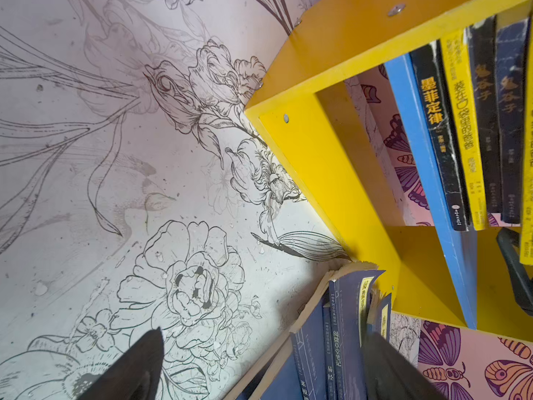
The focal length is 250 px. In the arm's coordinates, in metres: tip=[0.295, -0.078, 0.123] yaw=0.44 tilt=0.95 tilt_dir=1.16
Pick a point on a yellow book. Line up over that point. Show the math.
Yellow book: at (454, 41)
Where the gripper would land: (140, 296)
Error right in the picture ≈ 0.114 m
Error up in the picture ≈ 0.151 m
Picture right, in the arm's axes = (cos(yaw), sin(yaw)) = (cos(0.44), sin(0.44)) = (0.905, 0.426)
Picture up, in the arm's axes = (-sin(yaw), cos(yaw)) = (-0.426, 0.905)
Move = error right * picture right + error up * picture up = 0.114 * (0.905, 0.426) + 0.151 * (-0.426, 0.905) = (0.039, 0.185) m
Goal = tip + move = (0.295, -0.078) + (0.039, 0.185) = (0.334, 0.107) m
Length of the move = sqrt(0.039^2 + 0.185^2) = 0.189 m
Lined up before the move (within 0.02 m)? 0.189 >= 0.02, so no
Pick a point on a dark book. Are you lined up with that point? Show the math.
Dark book: at (481, 32)
Where the gripper would land: (140, 296)
Error right in the picture ≈ 0.121 m
Error up in the picture ≈ 0.153 m
Picture right, in the arm's axes = (cos(yaw), sin(yaw)) = (cos(0.44), sin(0.44)) = (0.905, 0.426)
Picture up, in the arm's axes = (-sin(yaw), cos(yaw)) = (-0.426, 0.905)
Move = error right * picture right + error up * picture up = 0.121 * (0.905, 0.426) + 0.153 * (-0.426, 0.905) = (0.044, 0.190) m
Goal = tip + move = (0.295, -0.078) + (0.044, 0.190) = (0.339, 0.112) m
Length of the move = sqrt(0.044^2 + 0.190^2) = 0.195 m
Lined up (within 0.02 m)? 0.195 >= 0.02, so no
